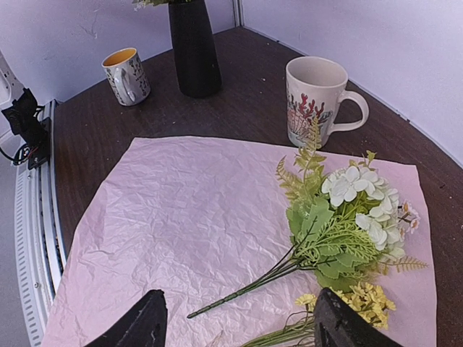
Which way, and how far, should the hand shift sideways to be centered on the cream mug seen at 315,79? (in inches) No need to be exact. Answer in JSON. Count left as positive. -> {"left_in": -5}
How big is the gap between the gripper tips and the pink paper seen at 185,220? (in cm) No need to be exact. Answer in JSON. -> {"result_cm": 26}
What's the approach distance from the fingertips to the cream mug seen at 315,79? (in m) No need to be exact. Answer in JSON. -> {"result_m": 0.33}
